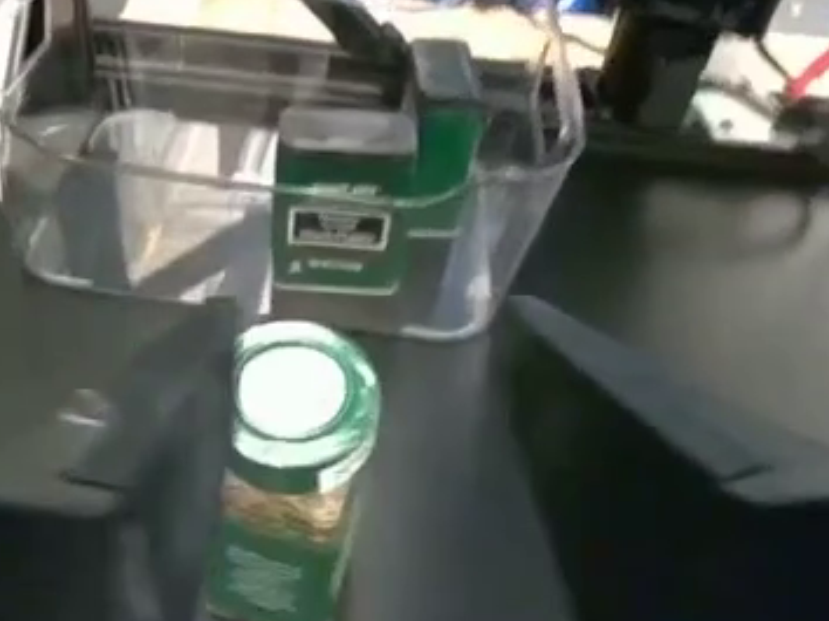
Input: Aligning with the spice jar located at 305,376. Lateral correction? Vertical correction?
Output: 0.013 metres left and 0.053 metres down
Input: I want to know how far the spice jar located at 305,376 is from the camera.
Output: 0.194 metres
